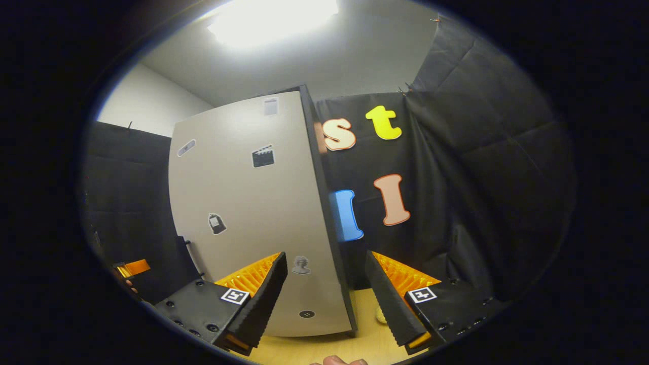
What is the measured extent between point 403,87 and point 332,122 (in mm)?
601

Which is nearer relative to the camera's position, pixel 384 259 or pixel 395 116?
pixel 384 259

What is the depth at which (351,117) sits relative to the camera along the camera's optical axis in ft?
2.689

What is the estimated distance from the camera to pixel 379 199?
2.507ft

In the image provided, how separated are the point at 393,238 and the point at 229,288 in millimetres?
820

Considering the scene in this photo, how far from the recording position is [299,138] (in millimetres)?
273

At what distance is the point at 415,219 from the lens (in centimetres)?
73.5

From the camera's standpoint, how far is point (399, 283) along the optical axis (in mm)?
81

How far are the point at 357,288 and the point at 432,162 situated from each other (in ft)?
2.803

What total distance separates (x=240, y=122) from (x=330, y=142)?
572 mm

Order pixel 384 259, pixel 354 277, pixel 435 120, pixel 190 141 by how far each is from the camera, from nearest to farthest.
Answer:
pixel 384 259 < pixel 190 141 < pixel 435 120 < pixel 354 277

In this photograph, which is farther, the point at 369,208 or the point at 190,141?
the point at 369,208

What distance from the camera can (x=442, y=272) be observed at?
0.581m

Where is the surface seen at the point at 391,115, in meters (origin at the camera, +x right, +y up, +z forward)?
(0.377, 0.459, 0.796)

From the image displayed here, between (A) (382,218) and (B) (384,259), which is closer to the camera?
(B) (384,259)

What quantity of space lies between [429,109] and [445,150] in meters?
0.248

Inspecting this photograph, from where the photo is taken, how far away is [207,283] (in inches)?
2.40

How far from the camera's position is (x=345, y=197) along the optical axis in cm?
75.9

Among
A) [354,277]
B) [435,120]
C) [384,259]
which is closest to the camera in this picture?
[384,259]

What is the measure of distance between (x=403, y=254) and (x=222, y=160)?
899 mm

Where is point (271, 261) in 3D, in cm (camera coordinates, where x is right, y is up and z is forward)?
(-4.7, -7.3, 12.1)

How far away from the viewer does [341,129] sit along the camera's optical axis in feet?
2.651

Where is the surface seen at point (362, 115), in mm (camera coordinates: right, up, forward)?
(208, 454, 818)
